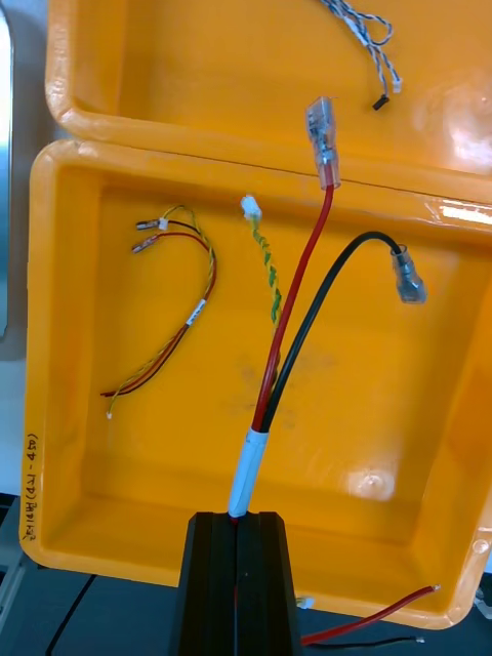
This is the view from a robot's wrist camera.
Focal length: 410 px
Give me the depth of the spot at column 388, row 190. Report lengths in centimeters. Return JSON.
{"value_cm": 23}
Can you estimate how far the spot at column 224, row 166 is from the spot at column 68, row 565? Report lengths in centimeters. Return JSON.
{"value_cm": 31}
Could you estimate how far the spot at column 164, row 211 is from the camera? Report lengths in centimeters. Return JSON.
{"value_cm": 30}
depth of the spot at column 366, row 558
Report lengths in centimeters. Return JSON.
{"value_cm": 34}
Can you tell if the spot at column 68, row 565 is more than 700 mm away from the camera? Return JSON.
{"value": false}
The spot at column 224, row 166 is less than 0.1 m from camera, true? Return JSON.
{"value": false}
